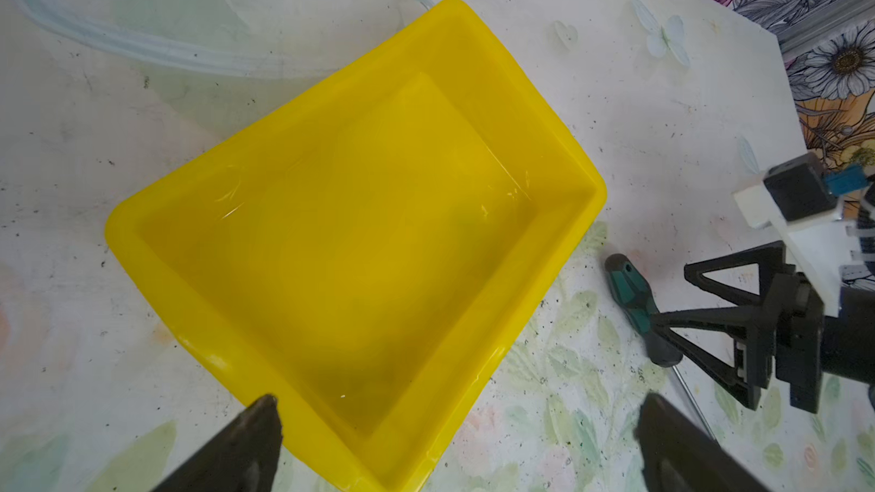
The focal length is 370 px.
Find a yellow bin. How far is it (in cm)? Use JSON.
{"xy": [346, 257], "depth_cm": 25.1}
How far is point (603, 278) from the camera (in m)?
0.35
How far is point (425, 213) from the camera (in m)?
0.28
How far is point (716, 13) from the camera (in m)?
0.59
